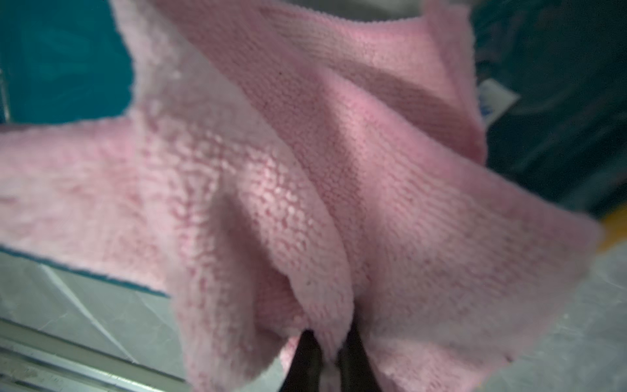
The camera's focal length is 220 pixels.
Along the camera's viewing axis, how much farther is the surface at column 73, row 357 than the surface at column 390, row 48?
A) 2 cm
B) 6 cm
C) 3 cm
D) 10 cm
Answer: D)
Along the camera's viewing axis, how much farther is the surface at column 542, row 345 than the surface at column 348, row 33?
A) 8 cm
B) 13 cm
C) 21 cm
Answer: A)
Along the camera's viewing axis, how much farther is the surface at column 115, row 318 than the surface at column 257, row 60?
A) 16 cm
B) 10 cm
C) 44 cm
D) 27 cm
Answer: B)
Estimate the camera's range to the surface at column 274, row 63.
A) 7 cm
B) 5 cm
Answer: A)
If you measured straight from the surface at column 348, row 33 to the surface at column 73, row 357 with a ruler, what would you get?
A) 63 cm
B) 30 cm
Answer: B)
